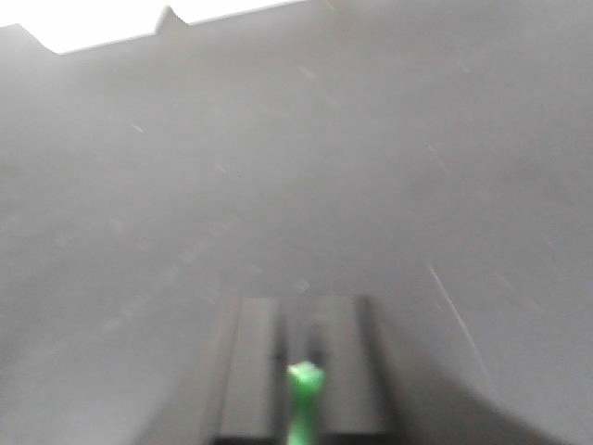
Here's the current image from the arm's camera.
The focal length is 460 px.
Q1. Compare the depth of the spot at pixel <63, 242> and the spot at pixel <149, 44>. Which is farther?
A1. spot at pixel <149, 44>

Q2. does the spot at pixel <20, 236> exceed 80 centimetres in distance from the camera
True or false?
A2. false

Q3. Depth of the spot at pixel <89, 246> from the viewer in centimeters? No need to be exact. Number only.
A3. 29

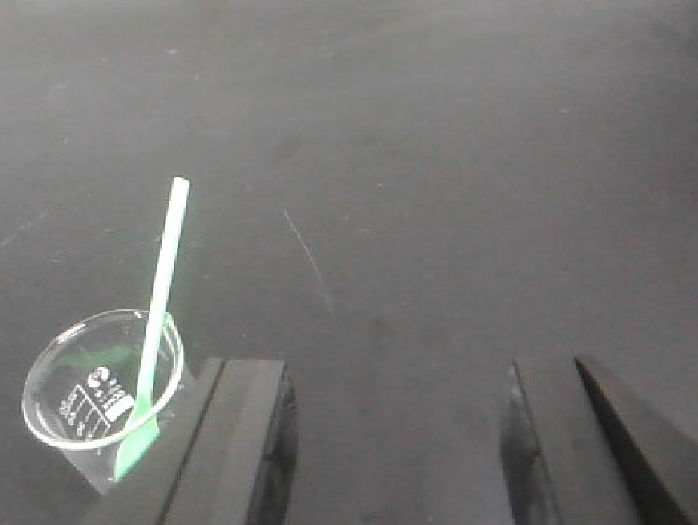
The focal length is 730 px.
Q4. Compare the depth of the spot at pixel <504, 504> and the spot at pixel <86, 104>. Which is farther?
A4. spot at pixel <86, 104>

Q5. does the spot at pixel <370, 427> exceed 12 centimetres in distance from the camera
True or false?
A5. true

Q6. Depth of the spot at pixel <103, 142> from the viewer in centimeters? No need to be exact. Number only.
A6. 42

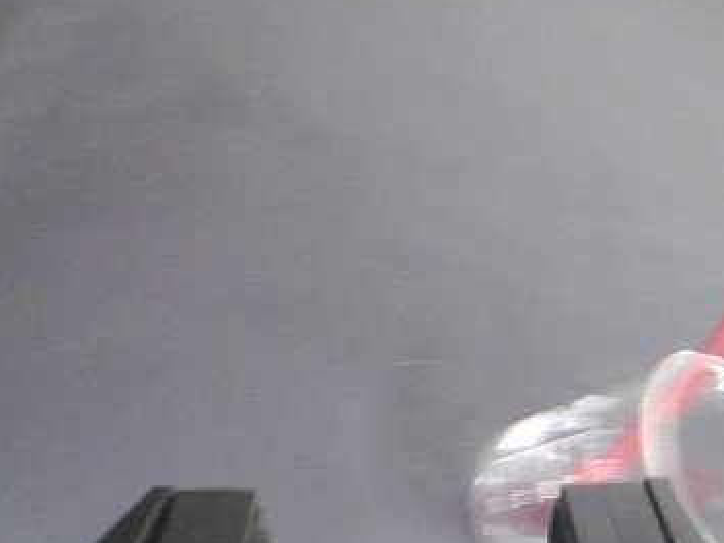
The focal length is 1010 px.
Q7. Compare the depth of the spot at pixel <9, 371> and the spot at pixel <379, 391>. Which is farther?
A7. spot at pixel <379, 391>

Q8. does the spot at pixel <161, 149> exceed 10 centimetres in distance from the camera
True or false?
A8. true

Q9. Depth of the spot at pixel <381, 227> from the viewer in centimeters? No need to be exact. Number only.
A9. 31

